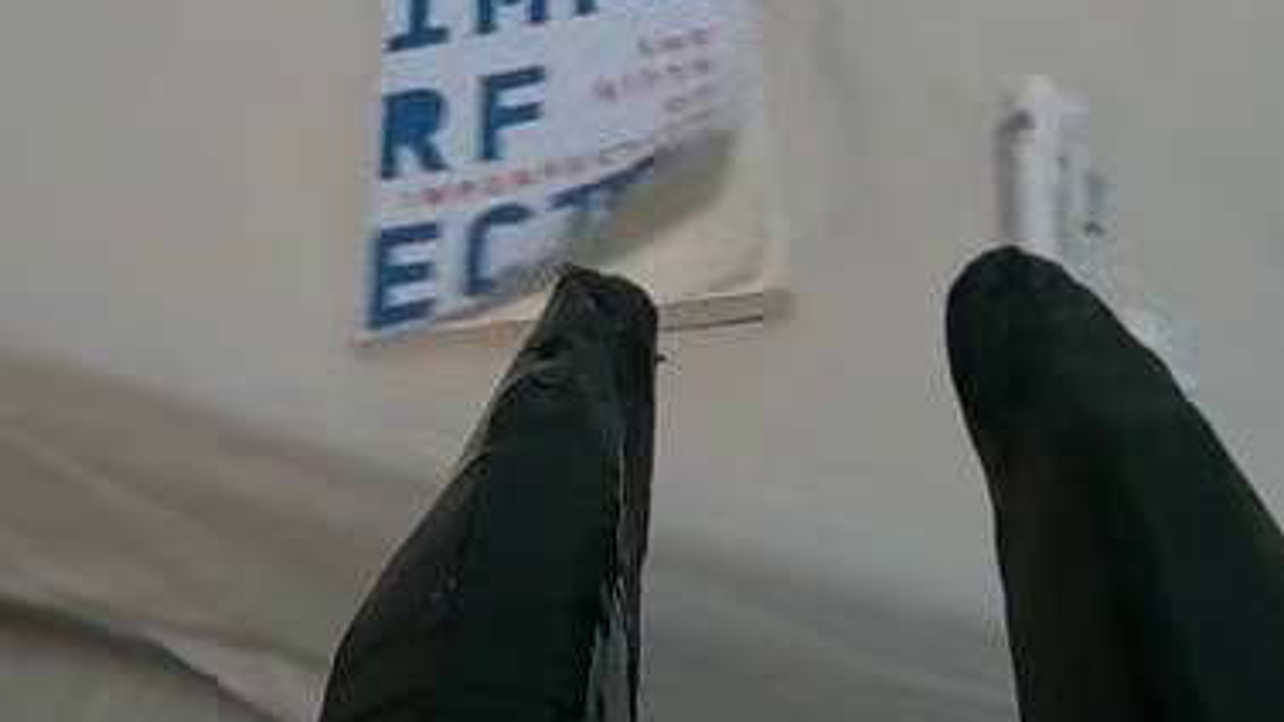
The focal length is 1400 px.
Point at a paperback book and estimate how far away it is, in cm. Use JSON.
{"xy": [556, 97], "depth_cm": 49.1}
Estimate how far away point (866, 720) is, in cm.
43.7
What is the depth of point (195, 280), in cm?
47.8
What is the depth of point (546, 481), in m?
0.075
